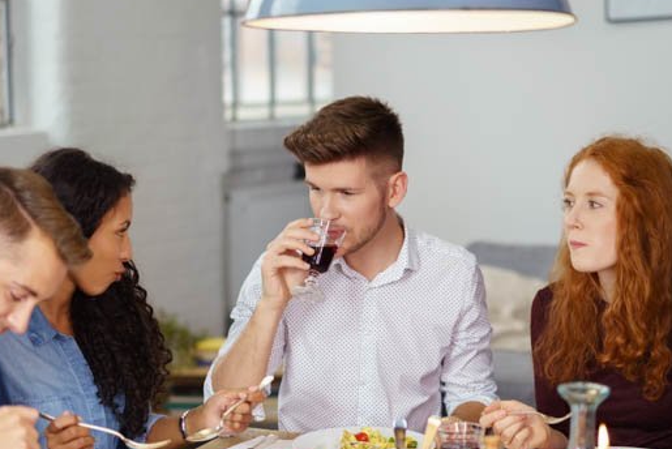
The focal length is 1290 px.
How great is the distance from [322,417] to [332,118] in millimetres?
646

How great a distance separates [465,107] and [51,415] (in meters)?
3.26

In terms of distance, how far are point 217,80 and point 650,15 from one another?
2005mm

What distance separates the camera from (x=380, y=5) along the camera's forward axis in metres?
1.72

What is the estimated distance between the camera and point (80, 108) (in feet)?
16.7

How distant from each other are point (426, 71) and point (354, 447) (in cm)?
330

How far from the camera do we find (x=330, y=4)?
1754 millimetres

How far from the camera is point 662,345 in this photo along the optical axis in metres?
2.55

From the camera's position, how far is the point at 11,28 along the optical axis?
16.5ft

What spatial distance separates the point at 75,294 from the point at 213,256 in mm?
3386

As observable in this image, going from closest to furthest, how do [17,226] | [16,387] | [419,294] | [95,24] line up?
[17,226], [16,387], [419,294], [95,24]

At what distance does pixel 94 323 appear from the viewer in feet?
8.17

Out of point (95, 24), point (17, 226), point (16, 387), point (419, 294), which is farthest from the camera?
point (95, 24)

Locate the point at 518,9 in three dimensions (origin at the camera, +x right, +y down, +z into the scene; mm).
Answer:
(252, -296, 1771)

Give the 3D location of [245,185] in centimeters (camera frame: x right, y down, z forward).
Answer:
(-43, -18, 621)

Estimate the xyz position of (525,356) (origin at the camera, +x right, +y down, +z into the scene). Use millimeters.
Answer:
(675, 473, 4568)

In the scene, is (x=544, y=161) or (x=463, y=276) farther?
(x=544, y=161)

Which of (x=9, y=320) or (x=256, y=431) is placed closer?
(x=9, y=320)

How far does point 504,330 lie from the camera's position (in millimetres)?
4770

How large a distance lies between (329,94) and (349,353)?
4392 millimetres

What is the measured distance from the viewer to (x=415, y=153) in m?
5.47

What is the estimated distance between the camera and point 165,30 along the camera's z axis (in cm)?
551
